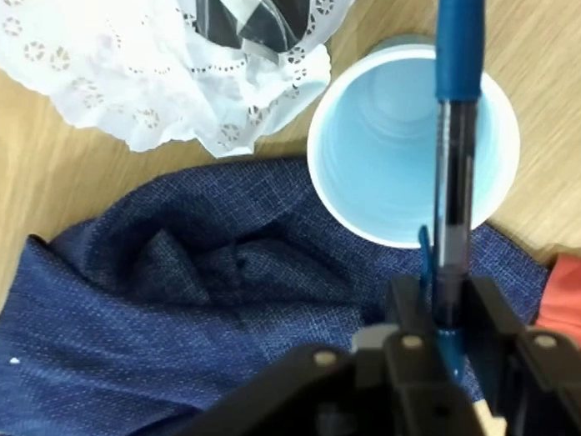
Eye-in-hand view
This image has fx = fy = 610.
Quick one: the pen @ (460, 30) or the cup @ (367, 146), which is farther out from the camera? Comparing how far the cup @ (367, 146) and the pen @ (460, 30) are from the camera, the farther is the cup.
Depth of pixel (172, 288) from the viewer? Looking through the camera, pixel (172, 288) is about 16.4 in away.
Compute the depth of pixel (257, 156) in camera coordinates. The camera is separated from pixel (257, 156) by 16.6 in.
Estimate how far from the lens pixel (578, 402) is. Relative to the camera, pixel (578, 402) sits at a depth of 3.7 in.
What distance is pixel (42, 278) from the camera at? The depth at pixel (42, 278) is 17.0 in.
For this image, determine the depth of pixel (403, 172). From where the picture was taken, pixel (403, 172) is about 13.8 in away.
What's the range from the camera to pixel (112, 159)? Pixel (112, 159) lies at roughly 17.4 in from the camera.
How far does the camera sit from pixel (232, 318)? The distance between the camera and pixel (232, 318) comes out to 16.2 in.
